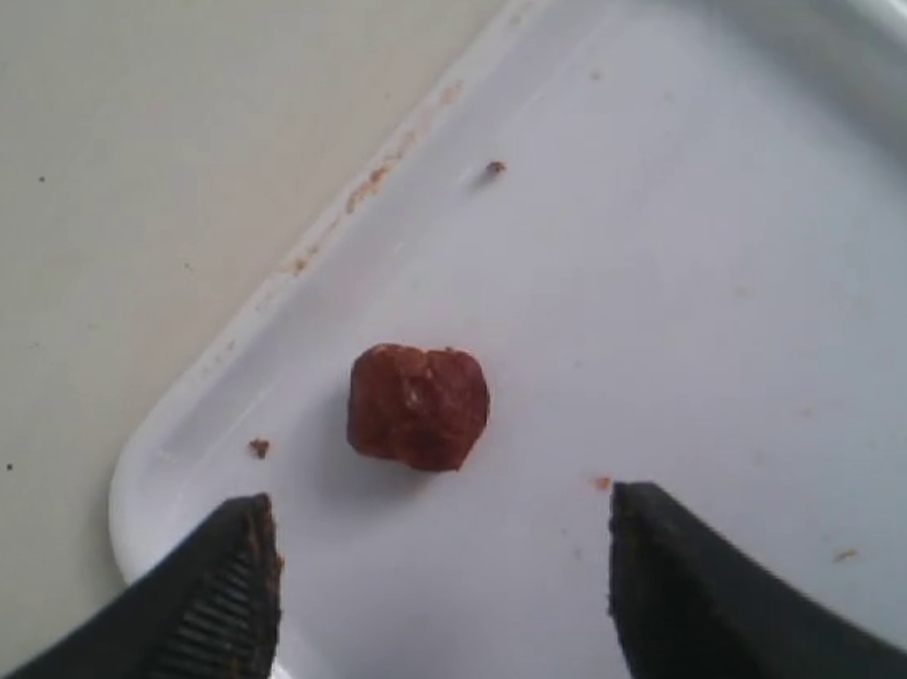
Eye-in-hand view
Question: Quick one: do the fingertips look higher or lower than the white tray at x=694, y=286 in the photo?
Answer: Lower.

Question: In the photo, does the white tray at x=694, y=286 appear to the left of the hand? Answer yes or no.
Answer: No.

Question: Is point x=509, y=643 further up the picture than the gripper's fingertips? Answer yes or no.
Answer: No.

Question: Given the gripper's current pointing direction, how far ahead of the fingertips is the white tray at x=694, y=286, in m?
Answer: About 0.053 meters.

